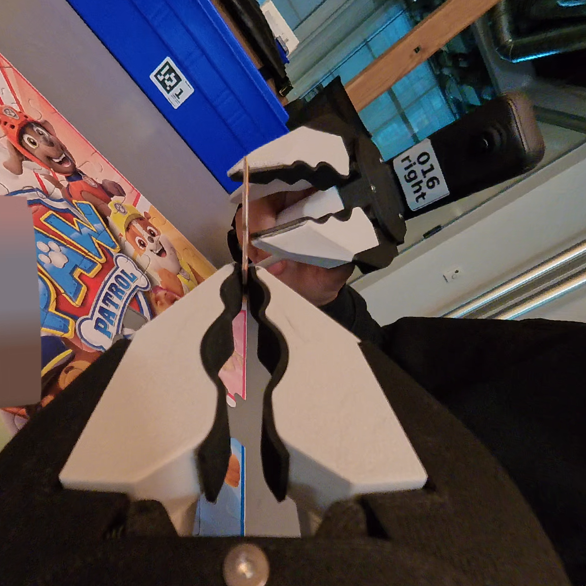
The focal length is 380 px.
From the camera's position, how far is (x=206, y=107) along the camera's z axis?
42.3 centimetres

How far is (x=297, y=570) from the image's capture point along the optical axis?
0.160 ft

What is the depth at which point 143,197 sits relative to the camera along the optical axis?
283 millimetres

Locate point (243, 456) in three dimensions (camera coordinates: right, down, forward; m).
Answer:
(-0.030, 0.095, 0.216)

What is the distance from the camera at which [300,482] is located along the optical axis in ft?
0.229

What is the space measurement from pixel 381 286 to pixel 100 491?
130.58 inches

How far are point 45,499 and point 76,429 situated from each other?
0.045ft

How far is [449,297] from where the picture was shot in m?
3.330

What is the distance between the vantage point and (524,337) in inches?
16.16

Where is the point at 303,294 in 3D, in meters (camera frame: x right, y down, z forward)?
(0.005, 0.003, 0.277)

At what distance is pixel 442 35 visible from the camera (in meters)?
2.577

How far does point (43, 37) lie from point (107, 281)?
0.229m

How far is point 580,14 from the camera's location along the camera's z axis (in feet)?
9.811

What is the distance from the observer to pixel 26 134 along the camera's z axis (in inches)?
8.04

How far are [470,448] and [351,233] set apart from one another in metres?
0.148

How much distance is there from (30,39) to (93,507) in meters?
0.343

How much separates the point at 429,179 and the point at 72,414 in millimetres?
255

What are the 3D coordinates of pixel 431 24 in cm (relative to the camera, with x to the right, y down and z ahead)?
(82.6, -164.6, 255.4)
